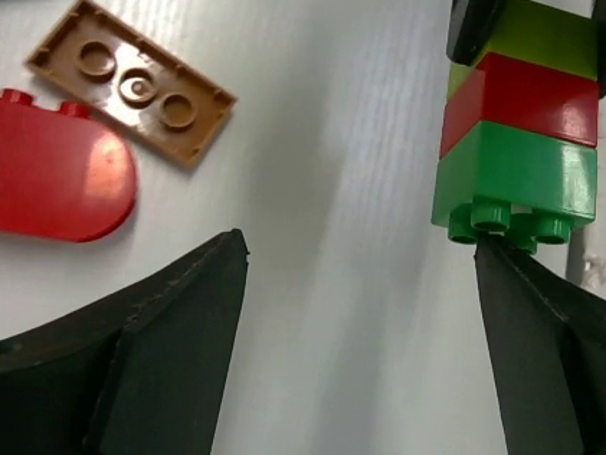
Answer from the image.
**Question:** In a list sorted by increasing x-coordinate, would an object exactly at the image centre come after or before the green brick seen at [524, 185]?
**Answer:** Before.

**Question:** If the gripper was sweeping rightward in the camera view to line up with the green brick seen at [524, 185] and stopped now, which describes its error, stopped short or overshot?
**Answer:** Stopped short.

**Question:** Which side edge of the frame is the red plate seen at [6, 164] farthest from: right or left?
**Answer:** Right.

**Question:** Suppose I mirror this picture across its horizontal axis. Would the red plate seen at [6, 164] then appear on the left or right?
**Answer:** Left.

